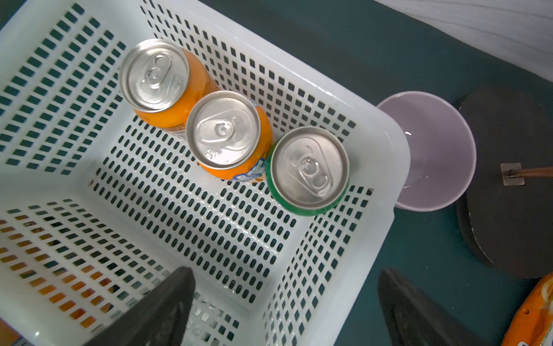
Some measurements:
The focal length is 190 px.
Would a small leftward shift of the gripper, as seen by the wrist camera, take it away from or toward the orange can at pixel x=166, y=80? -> toward
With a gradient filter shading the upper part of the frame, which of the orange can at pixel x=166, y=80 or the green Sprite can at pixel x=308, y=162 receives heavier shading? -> the orange can
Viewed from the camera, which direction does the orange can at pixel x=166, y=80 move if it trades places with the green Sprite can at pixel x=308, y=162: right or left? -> right
